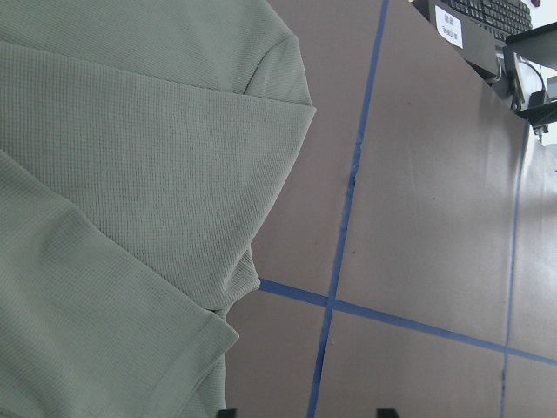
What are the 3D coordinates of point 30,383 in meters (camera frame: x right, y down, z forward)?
(-0.144, 0.100, 0.233)

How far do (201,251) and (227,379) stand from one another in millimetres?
106

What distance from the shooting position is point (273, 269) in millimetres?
358

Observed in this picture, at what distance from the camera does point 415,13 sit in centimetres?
54.1

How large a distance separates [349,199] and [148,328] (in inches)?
9.48

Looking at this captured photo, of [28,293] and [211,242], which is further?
[211,242]

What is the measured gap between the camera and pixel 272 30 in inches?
14.73

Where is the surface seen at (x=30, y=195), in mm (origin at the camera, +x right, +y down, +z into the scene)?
(-148, -9, 241)

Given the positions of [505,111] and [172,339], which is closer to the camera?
[172,339]

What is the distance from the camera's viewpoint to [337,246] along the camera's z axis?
1.349ft

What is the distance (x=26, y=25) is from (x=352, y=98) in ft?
1.01

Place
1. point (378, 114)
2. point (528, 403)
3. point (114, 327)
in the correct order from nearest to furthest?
point (114, 327) < point (378, 114) < point (528, 403)

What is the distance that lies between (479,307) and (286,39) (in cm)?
46.3

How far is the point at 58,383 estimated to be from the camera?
9.53 inches

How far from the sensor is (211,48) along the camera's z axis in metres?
0.33

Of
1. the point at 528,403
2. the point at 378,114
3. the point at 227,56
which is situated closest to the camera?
the point at 227,56

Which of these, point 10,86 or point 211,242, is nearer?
point 10,86

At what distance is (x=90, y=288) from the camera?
258 mm

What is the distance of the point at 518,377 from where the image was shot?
2.142 ft

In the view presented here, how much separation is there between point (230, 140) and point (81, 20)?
132mm

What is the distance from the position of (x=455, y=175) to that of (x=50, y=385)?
532 mm

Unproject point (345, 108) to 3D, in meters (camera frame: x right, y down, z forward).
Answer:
(0.072, -0.111, 0.437)

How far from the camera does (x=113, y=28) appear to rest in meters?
0.28
